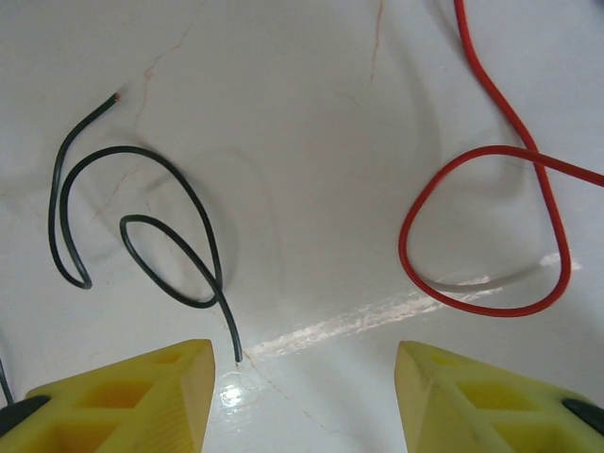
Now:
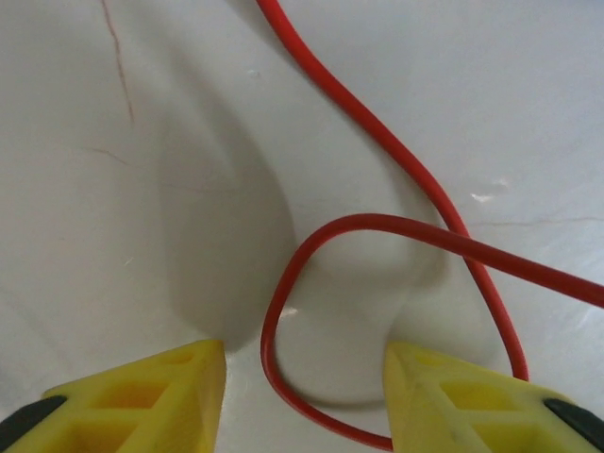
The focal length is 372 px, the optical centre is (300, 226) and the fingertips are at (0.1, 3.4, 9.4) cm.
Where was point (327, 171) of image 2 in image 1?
[467, 124]
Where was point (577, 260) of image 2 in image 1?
out of view
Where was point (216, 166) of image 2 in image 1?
[407, 116]
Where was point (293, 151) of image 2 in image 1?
[451, 112]
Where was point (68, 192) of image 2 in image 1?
[321, 117]
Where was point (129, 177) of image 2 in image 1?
[358, 114]
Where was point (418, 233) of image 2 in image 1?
[513, 154]
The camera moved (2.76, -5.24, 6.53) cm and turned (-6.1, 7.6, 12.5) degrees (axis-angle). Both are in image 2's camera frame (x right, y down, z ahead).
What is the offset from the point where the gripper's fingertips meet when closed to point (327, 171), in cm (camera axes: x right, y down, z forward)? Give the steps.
Same point in image 1: (467, 124)
Lens distortion: small
Corrected for the turn = (467, 124) rotated by (6.1, -7.6, -12.5) degrees = (387, 57)
Parallax in y = 57 - 171 = -114 px
Pixels from centre = 57 - 226 = -169 px
Depth = (focal length * move down - pixels from centre * move ahead) / parallax = (372 * (-5.24) - (-169) * 6.53) / (-114) = (-1949.28 - (-1103.57)) / (-114) = -845.71 / (-114) = 7.4 cm
Right of the camera = (x - centre x) * depth / focal length = (327 - 300) * 7.4 / 372 = 0.5 cm
Down from the camera = (y - centre y) * depth / focal length = (171 - 226) * 7.4 / 372 = -1.1 cm
From the fingertips = (right, down, depth) - fingertips = (0.5, -1.1, 7.4) - (0.1, 3.4, 9.4) = (0.4, -4.5, -2.0) cm
Between the fingers? no
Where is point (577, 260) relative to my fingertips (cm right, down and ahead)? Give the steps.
Same point in image 1: out of view, so can't triangulate
Depth by eye: about 8.0 cm
Right of the camera = (x - centre x) * depth / focal length = (577 - 300) * 8.0 / 372 = 6.0 cm
Down from the camera = (y - centre y) * depth / focal length = (260 - 226) * 8.0 / 372 = 0.7 cm
From the fingertips = (right, down, depth) - fingertips = (6.0, 0.7, 8.0) - (0.1, 3.4, 9.4) = (5.9, -2.7, -1.4) cm
Between the fingers? no
